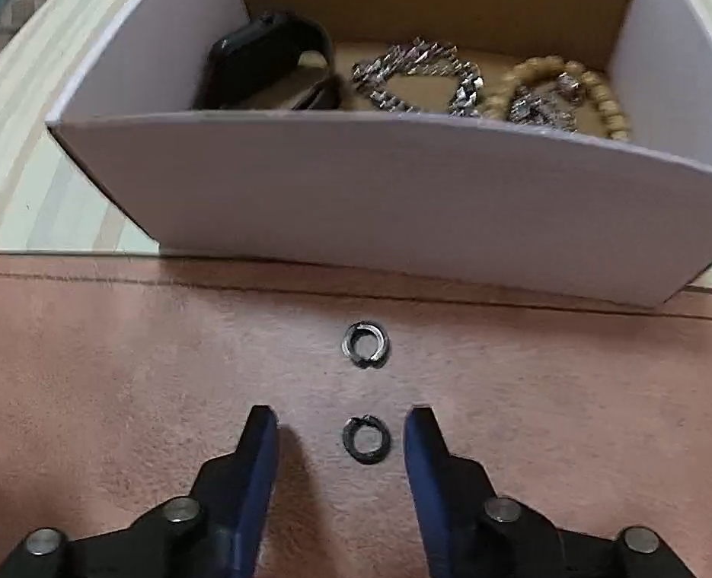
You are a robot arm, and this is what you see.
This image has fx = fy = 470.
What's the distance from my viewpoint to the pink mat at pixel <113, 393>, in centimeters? Approximately 14.1 centimeters
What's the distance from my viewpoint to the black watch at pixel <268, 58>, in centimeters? Approximately 17.2 centimeters
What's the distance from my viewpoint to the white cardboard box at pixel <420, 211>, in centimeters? Approximately 11.1 centimeters
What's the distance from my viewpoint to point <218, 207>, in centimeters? Approximately 12.5 centimeters
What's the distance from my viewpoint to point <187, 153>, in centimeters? Approximately 10.2 centimeters
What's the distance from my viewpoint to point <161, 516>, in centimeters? Approximately 6.8 centimeters
